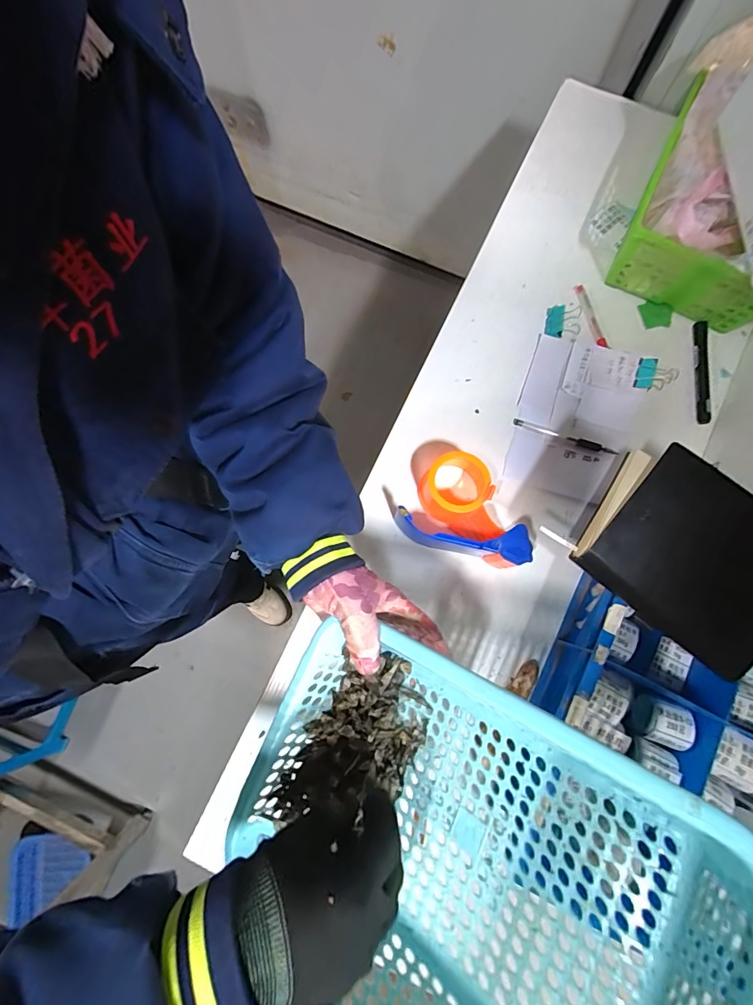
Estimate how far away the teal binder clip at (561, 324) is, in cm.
58.2
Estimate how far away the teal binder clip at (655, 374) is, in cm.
56.0
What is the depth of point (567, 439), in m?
0.56
